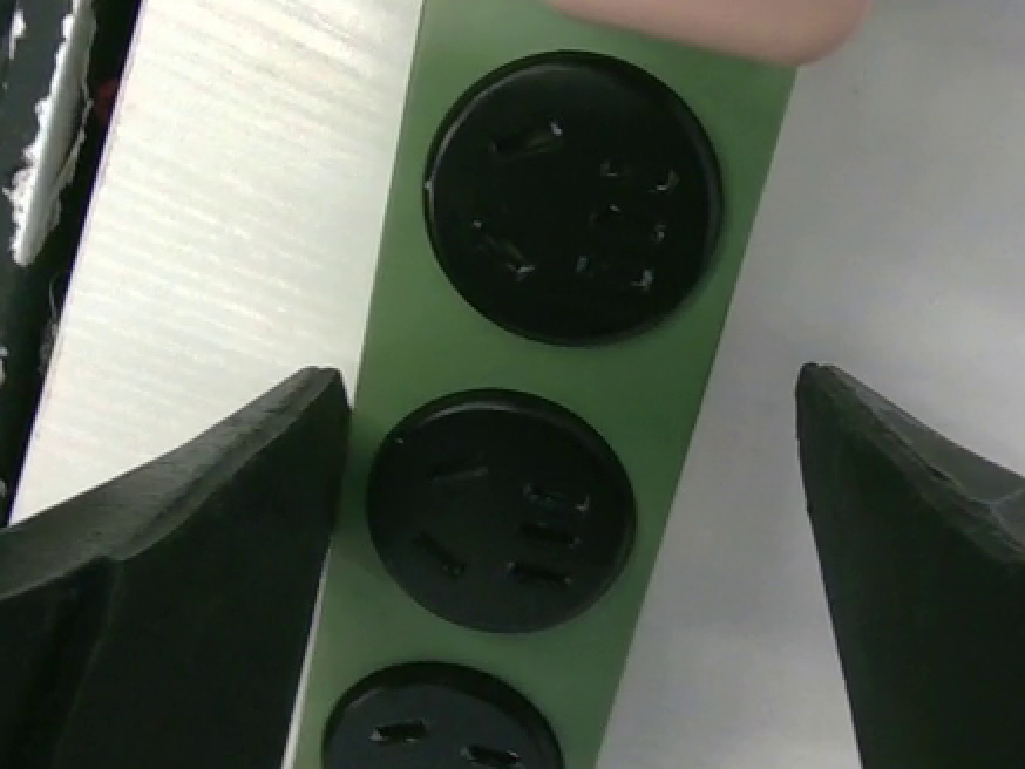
Grasp planning: width of the black round socket at column 571, row 179?
A) 35 mm
B) 10 mm
C) 23 mm
D) 15 mm
A

Range to the green power strip?
A) 132 mm
B) 225 mm
A

Q: distance between the green power strip at column 439, row 350 and the black round socket at column 571, row 179?
A) 15 mm
B) 30 mm
C) 7 mm
D) 60 mm
B

